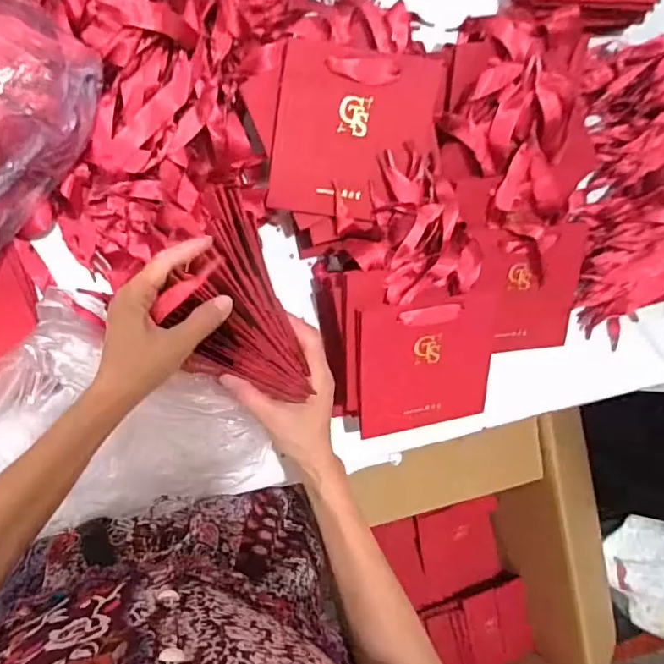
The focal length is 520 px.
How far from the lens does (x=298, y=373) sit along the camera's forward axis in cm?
42.7

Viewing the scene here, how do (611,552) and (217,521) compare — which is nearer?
(217,521)

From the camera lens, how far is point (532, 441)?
905 millimetres

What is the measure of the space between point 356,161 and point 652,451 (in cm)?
81.3

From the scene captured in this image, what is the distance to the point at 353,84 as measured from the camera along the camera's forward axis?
498 mm

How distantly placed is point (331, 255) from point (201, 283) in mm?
213

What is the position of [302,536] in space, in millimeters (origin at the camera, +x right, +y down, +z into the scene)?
(-36, 228, 553)

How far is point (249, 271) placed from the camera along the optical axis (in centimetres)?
42.2

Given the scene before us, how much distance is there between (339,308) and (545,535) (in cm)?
66.3

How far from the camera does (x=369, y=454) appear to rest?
646 millimetres

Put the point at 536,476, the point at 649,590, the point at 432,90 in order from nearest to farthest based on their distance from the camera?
the point at 432,90
the point at 536,476
the point at 649,590

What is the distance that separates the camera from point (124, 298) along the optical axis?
1.244ft

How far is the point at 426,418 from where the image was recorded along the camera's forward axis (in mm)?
557

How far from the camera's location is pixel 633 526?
1075 mm

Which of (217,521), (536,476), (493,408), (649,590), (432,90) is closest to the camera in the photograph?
(217,521)

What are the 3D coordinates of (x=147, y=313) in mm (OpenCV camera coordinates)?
(-143, -12, 382)

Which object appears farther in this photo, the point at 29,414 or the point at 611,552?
the point at 611,552

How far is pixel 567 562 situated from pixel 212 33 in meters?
0.92

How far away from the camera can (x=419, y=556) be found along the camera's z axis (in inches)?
39.30

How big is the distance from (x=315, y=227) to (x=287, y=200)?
0.123ft

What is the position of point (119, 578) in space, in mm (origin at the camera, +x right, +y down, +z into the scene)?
(-138, 159, 303)

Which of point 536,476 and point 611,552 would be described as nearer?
point 536,476

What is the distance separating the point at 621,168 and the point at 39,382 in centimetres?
66.8
